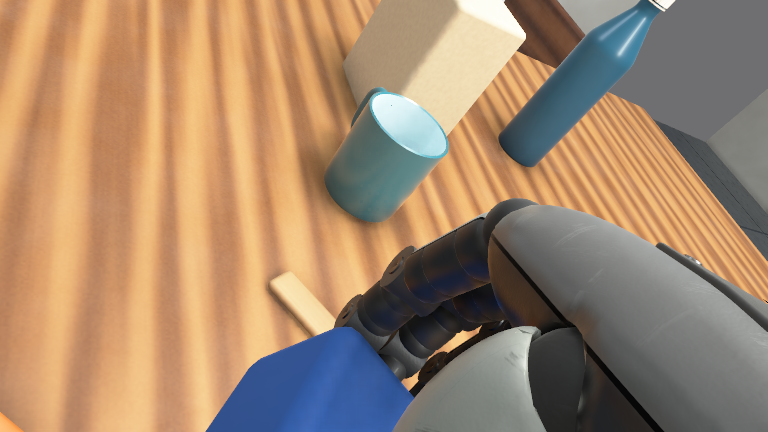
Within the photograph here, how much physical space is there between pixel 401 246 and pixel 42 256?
288 millimetres

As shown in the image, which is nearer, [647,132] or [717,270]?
[717,270]

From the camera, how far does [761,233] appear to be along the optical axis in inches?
179.60

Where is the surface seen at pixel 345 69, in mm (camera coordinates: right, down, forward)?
(-45, -170, 690)

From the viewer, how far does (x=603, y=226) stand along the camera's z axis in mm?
95

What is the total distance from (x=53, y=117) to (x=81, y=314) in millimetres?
163

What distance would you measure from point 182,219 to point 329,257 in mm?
118

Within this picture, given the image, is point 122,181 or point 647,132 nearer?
point 122,181

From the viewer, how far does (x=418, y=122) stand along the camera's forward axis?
1.778ft

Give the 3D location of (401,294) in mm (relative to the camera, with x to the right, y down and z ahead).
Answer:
(4, 20, 148)

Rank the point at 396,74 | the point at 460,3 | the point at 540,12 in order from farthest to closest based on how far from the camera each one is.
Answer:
the point at 540,12
the point at 396,74
the point at 460,3

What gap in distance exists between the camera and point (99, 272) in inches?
14.27

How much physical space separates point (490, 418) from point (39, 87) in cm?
46.2

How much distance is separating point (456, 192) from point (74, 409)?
1.450 ft

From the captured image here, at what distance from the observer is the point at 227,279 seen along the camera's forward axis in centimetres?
41.1

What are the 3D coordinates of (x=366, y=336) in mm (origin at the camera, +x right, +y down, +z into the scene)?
(-5, 32, 158)

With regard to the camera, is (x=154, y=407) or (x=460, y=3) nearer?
(x=154, y=407)

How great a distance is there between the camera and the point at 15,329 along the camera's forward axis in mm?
315

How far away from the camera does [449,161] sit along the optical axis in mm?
694

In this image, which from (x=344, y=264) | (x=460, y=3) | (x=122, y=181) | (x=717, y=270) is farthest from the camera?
(x=717, y=270)

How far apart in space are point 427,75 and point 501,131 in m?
0.255

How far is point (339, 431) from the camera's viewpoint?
0.130 metres

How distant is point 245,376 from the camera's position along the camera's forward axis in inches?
6.31
